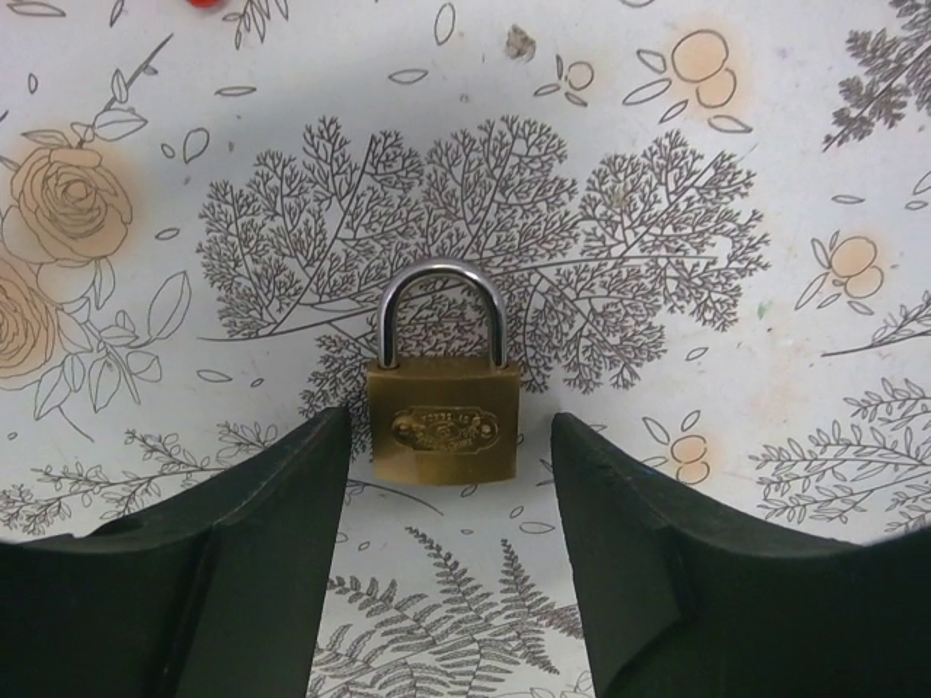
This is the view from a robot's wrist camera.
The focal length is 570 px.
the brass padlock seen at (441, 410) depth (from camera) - 14 cm
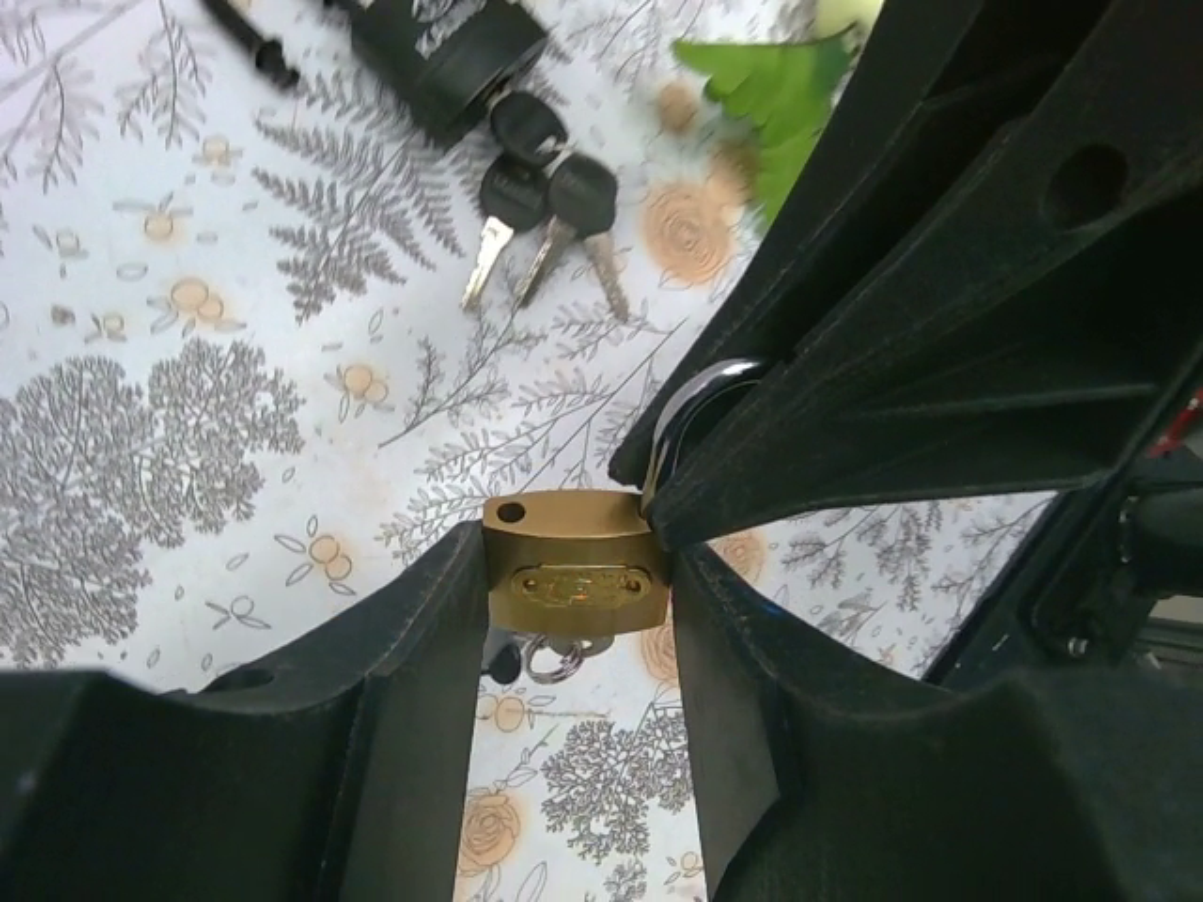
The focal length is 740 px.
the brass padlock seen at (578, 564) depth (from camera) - 14 cm
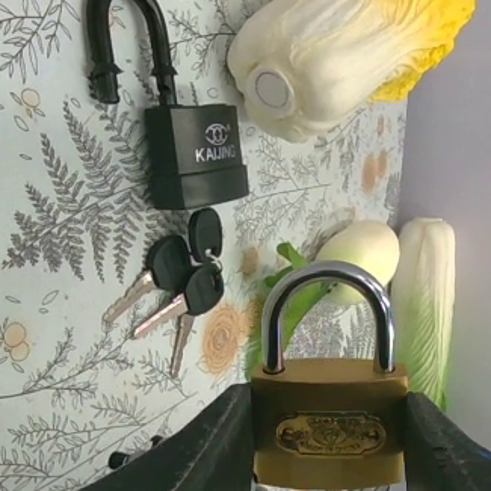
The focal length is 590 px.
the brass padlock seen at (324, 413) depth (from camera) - 14 cm
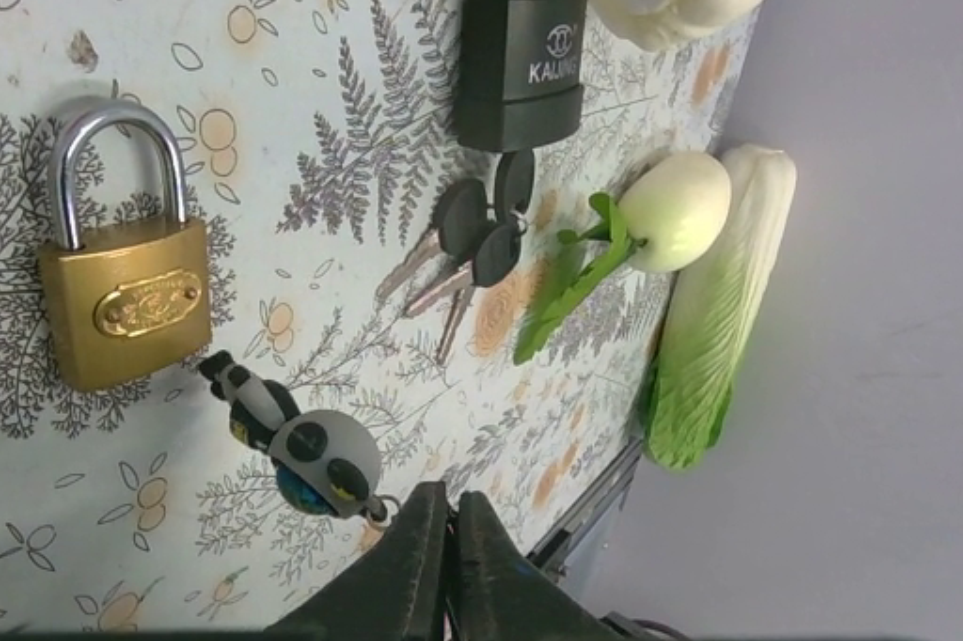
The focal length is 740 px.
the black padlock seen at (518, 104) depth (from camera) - 24 cm
